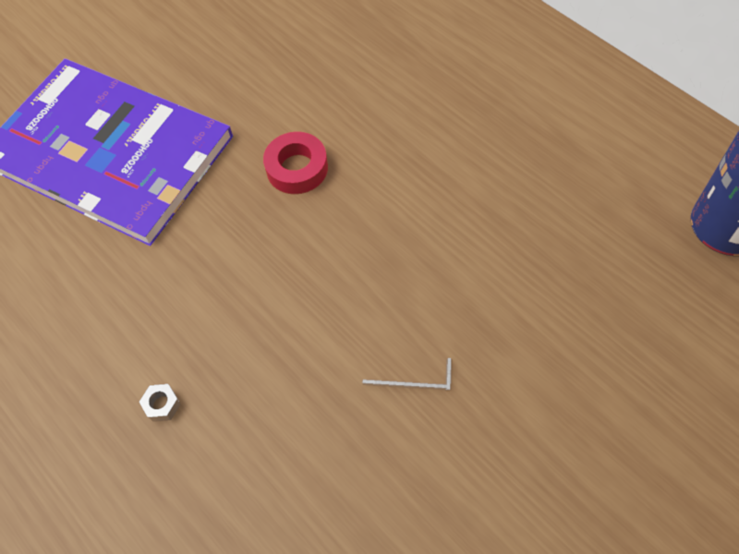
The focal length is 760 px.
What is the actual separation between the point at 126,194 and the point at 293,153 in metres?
0.160

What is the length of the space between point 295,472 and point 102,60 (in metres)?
0.494

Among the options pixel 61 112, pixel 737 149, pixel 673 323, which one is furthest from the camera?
pixel 61 112

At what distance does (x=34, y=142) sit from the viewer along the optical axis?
0.740m

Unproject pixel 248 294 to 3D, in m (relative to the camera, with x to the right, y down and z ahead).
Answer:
(-0.107, 0.015, 0.669)

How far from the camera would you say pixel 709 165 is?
710 mm

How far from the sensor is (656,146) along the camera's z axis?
2.372 ft

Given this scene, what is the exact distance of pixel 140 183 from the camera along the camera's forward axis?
2.332 feet

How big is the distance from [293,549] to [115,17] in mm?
604

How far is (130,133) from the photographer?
0.739 meters

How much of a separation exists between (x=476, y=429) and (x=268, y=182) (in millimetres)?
303

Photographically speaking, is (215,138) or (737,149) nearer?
(737,149)

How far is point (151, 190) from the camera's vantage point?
706 mm

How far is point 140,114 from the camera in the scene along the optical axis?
2.462ft

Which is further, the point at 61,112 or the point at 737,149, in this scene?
the point at 61,112

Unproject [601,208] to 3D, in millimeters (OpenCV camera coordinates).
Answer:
(211, -63, 693)

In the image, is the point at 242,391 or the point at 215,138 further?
the point at 215,138

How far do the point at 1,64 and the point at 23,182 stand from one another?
0.171 metres

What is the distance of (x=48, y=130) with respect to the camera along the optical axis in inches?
29.37

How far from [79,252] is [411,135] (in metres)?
0.330

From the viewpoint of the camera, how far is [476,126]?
74.5 centimetres

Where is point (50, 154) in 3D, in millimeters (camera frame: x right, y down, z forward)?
(-306, -118, 732)

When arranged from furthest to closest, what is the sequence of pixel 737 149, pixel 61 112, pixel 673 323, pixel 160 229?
pixel 61 112, pixel 160 229, pixel 673 323, pixel 737 149
